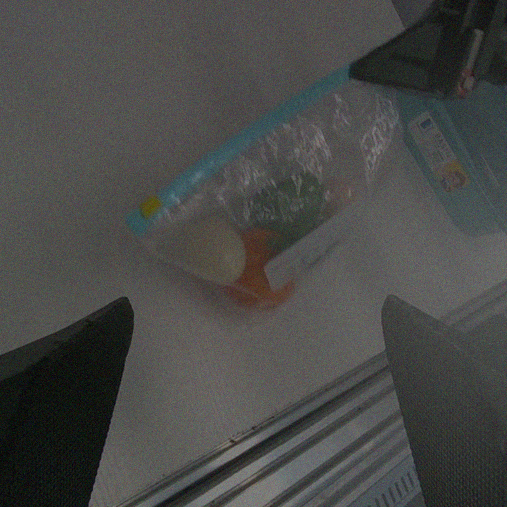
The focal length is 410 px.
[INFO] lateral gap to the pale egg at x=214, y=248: Left: 3.4 cm
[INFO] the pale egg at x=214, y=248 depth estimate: 32.7 cm
